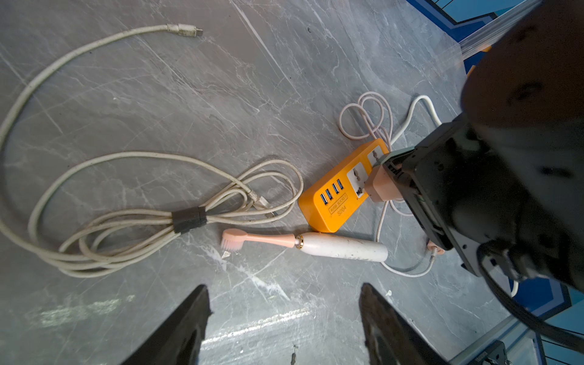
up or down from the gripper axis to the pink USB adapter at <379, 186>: down
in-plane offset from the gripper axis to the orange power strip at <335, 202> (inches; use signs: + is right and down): [2.3, 1.7]
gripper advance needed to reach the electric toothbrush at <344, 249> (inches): 4.7
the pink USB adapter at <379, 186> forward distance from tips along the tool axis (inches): 5.7
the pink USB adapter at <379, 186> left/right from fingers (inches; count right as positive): 4.3
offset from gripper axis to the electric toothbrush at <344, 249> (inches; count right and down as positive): [2.8, 3.6]
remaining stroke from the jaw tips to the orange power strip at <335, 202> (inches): 5.5
